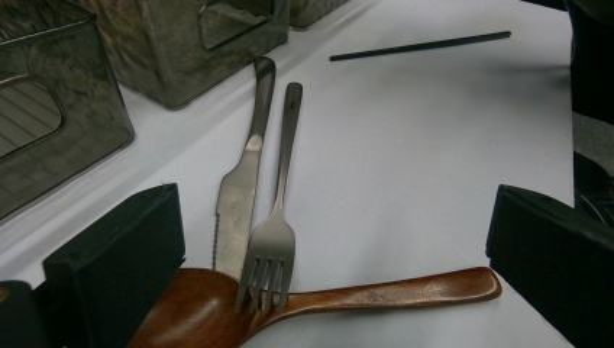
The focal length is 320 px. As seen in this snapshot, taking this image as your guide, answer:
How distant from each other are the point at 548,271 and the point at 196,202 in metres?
0.16

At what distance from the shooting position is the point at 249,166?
19.5 cm

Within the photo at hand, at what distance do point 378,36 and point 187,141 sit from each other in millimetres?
239

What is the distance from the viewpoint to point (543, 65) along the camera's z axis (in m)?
0.33

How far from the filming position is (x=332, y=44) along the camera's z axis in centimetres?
31.7

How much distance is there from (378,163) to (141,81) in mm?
176

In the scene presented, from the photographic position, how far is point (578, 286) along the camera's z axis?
0.200 feet

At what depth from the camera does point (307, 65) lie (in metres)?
0.28

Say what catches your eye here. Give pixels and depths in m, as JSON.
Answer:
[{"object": "wooden spoon", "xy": [348, 297], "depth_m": 0.140}]

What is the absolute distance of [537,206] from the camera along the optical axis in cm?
7.0

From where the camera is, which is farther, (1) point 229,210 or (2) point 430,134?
(2) point 430,134

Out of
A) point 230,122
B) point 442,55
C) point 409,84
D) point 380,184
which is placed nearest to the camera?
point 380,184

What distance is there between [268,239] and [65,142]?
11.9 centimetres

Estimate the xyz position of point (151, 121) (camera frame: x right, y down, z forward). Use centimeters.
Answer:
(-10.8, -3.7, 21.7)

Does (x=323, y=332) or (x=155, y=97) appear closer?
(x=323, y=332)

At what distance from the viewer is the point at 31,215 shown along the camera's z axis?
0.16 metres

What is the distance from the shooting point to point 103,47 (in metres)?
0.16

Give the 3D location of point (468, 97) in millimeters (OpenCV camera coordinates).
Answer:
(142, -67, 275)
